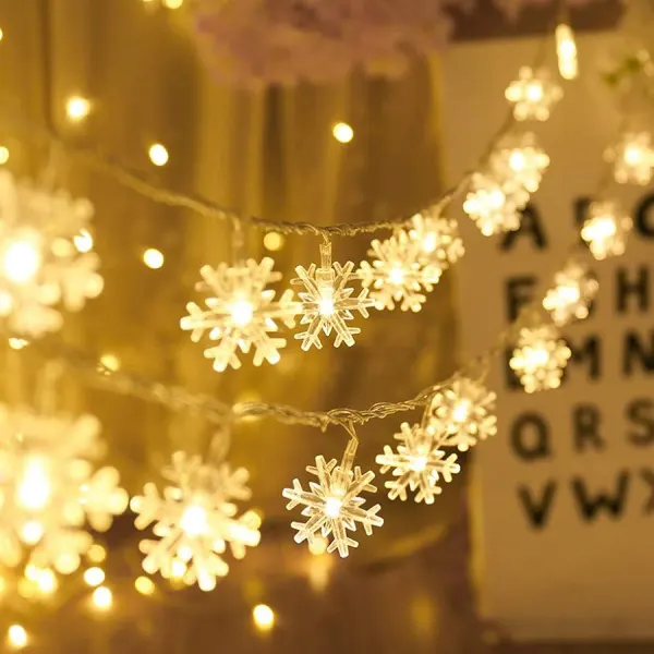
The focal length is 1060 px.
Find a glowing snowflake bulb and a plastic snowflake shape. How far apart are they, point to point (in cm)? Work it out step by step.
Glowing snowflake bulb: at (334, 503), depth ~ 41.1 cm
Plastic snowflake shape: at (195, 520), depth ~ 38.4 cm
Gap in the image plane ~ 5.0 cm
Depth gap = 41.1 - 38.4 = 2.7 cm
Distance = sqrt(gap in the image plane**2 + depth gap**2) = sqrt(5.0**2 + 2.7**2) = 5.7 cm
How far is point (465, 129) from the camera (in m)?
0.614
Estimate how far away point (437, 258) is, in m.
0.494
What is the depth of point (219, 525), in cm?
38.6
